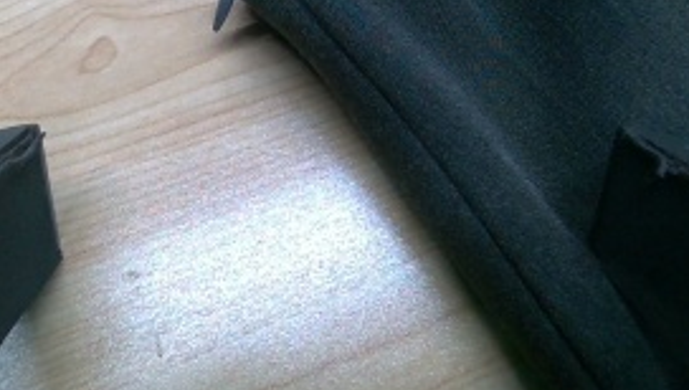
<question>How far off is the spot at pixel (495,333) from whoever took this picture?</question>
<answer>9.6 cm</answer>
<question>Distance from the spot at pixel (495,333) to the zipper at (226,6)?</question>
<answer>7.7 cm</answer>
<question>So how far is the spot at pixel (305,373) from the spot at pixel (135,163)?</question>
<answer>4.8 cm</answer>
<question>The spot at pixel (302,120) is how far from the spot at pixel (495,18)?</question>
<answer>4.0 cm</answer>
<question>What's the depth to the spot at pixel (305,373)?</question>
<answer>9.2 cm</answer>
<question>How far off is the spot at pixel (135,163) from whoever took this picture?</question>
<answer>10.0 cm</answer>
<question>From the camera, how far is the zipper at (226,6)?</question>
<answer>10.4 cm</answer>
<question>From the camera's point of view, is the spot at pixel (523,94) more than 20 cm away? True or false?</question>
<answer>False</answer>
